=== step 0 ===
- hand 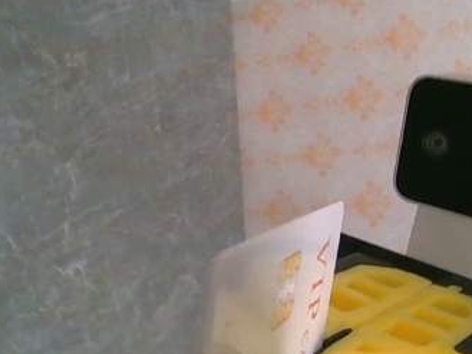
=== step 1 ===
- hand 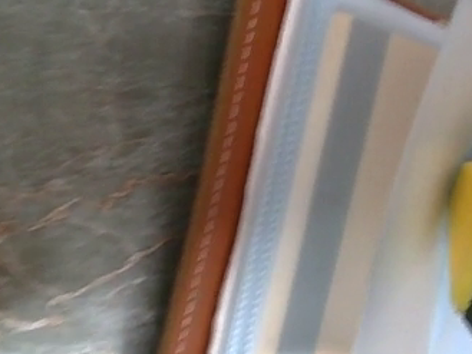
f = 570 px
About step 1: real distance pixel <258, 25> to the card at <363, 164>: 4 cm
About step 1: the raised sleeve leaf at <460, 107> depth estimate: 15 cm
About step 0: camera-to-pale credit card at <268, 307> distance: 8 cm
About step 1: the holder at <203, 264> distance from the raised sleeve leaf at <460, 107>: 9 cm
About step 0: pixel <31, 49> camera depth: 39 cm
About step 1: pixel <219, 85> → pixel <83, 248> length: 4 cm
